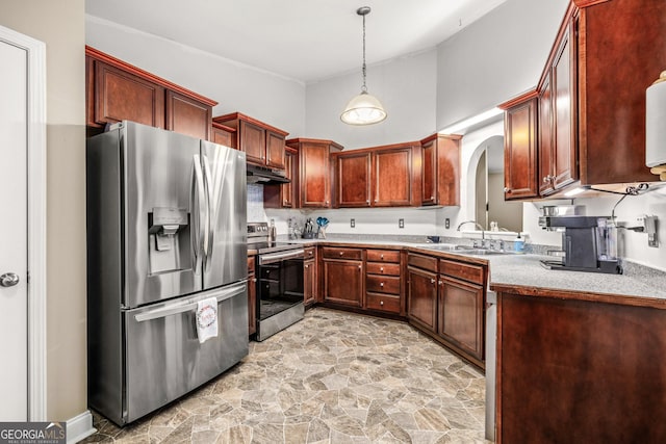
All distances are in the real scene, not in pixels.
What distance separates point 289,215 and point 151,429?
321cm

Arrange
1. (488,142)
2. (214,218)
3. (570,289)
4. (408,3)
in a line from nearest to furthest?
(570,289) < (214,218) < (408,3) < (488,142)

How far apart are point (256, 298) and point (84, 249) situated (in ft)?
5.06

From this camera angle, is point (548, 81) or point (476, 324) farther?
point (476, 324)

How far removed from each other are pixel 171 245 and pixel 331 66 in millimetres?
3525

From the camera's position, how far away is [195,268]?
6.93 ft

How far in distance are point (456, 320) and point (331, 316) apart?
163 centimetres

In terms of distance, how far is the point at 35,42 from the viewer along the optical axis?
158 cm

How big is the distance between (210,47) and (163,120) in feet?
5.25

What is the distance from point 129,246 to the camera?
5.84 ft

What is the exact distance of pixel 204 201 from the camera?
218 cm

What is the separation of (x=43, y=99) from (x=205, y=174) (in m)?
0.90

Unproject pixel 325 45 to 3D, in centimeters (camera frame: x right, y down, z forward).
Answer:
(-10, -220, 379)

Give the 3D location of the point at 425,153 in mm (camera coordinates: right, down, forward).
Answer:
(1177, -878, 3895)

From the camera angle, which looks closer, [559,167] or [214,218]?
[559,167]

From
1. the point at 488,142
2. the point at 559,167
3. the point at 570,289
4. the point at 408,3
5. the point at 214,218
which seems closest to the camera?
the point at 570,289

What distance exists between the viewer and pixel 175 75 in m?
3.35

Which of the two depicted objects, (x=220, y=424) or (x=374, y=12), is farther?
(x=374, y=12)

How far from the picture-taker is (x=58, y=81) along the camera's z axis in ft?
5.51

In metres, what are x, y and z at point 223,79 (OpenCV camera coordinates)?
(-1.39, -1.80, 3.86)

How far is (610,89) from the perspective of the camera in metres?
1.39

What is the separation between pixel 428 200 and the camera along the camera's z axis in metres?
3.78

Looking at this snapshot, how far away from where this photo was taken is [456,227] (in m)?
3.82
